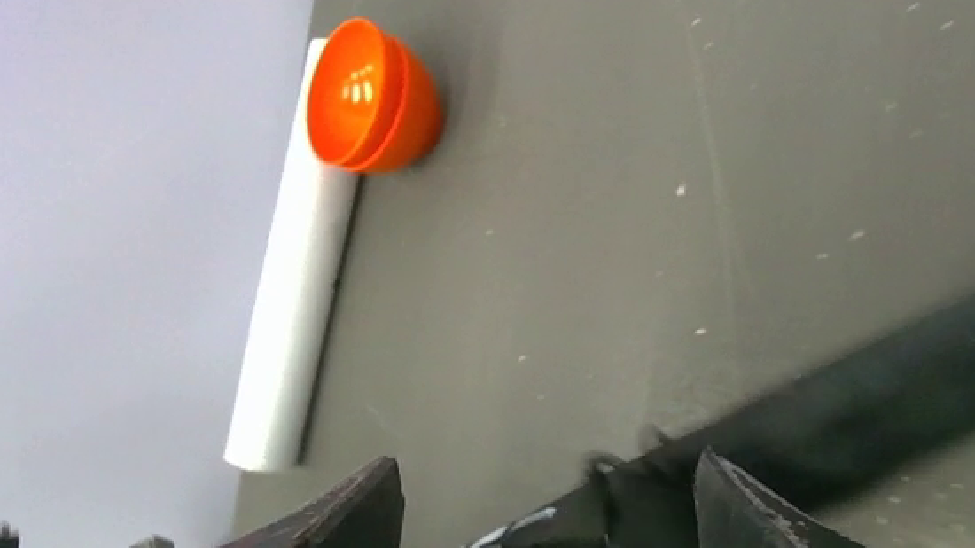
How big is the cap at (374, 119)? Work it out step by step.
Real size ≈ 10.9 cm
Edges: (374, 23), (374, 172)
Apparent size = 172 − 23 = 149 px
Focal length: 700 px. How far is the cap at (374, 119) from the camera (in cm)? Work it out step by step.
Distance = focal length × real size / apparent size = 700 × 10.9 / 149 = 51.2 cm
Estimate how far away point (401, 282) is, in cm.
60.0
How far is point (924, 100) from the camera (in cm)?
33.7
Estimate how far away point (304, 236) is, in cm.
62.9
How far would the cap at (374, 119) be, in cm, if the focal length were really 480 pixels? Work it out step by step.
Distance = focal length × real size / apparent size = 480 × 10.9 / 149 = 35.1 cm
